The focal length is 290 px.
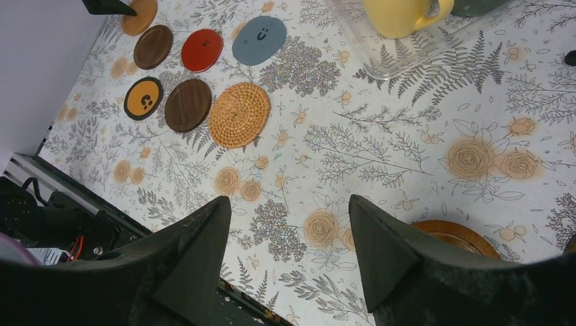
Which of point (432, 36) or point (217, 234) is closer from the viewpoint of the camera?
point (217, 234)

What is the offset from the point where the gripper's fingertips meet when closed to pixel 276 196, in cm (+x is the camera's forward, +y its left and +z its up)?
(21.9, 1.7, -2.0)

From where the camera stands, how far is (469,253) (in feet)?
0.249

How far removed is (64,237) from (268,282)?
1.126 ft

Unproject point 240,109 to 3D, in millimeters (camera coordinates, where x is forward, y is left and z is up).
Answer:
(418, 72, 81)

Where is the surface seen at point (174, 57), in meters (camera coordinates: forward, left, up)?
(0.509, 0.203, 0.190)

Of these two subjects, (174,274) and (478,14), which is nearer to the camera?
(174,274)

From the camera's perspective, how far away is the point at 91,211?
0.493 meters

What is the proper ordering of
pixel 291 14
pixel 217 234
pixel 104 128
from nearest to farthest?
pixel 217 234, pixel 291 14, pixel 104 128

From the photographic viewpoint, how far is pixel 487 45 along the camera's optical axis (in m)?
0.315

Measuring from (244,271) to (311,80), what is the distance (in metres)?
0.259

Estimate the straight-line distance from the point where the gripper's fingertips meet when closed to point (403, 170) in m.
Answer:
0.208

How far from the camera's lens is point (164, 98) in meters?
0.494

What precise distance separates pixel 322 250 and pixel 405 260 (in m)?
0.263

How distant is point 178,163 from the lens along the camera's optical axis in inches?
17.50

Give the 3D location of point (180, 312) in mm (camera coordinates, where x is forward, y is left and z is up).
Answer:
(83, 32, -42)

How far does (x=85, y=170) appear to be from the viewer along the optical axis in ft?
1.734

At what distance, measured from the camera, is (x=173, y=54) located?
0.513 m

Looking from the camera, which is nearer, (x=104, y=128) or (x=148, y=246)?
(x=148, y=246)

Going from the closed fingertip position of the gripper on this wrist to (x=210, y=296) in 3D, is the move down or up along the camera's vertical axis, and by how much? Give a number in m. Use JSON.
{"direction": "down", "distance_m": 0.033}

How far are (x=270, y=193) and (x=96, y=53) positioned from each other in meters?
0.526

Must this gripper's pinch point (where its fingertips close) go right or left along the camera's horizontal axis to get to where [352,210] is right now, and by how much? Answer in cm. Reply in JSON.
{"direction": "right", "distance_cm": 3.1}

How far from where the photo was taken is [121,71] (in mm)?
559

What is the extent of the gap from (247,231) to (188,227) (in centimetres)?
28.0

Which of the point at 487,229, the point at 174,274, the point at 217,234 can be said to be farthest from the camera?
the point at 487,229

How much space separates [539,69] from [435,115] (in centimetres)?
10.4

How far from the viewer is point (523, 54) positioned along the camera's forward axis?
0.299 m
